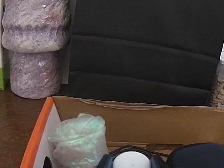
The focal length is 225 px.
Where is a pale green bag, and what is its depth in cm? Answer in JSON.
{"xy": [79, 140], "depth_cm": 20.8}
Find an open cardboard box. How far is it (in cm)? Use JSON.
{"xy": [155, 119], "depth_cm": 30.3}
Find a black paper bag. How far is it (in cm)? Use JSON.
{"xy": [152, 23], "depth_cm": 34.9}
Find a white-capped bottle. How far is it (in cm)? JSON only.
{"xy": [131, 167], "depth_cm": 13.7}
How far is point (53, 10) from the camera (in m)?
0.338
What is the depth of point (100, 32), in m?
0.354
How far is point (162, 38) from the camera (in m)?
0.360
